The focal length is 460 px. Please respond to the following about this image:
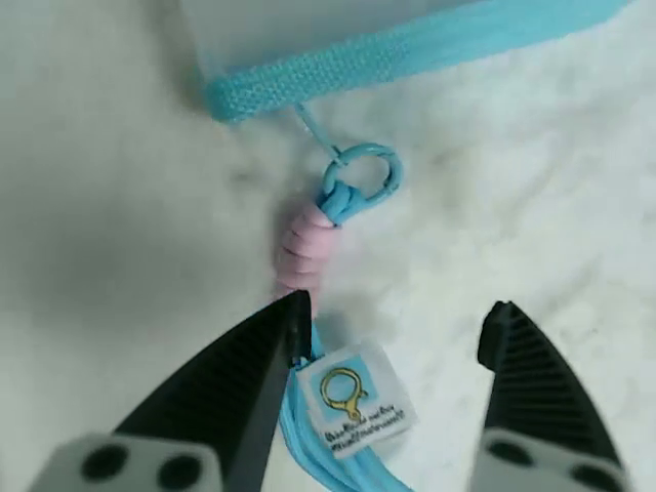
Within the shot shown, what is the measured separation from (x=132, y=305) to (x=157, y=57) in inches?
3.12

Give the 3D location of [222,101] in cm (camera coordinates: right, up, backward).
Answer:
(-3.3, 4.1, -13.2)

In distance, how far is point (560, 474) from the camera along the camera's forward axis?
71 millimetres

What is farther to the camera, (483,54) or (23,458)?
(23,458)

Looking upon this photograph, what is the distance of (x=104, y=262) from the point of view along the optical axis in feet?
0.494

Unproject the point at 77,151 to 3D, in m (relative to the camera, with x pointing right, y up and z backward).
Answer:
(-0.078, 0.029, -0.139)

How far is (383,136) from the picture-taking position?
0.147 metres

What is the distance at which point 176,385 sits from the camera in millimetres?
97

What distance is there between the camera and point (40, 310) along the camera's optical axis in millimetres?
157

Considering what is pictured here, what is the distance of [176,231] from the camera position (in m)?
0.148

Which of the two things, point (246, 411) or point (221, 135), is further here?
point (221, 135)

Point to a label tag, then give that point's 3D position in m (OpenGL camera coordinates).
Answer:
[354,401], at (0.005, -0.051, -0.151)

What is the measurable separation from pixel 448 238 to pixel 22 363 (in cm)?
15.7

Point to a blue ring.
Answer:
[360, 179]

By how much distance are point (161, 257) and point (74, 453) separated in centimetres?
8.2

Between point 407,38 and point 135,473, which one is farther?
point 407,38

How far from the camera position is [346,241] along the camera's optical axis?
0.520ft

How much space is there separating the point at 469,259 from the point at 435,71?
64 millimetres

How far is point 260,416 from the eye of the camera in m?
0.098
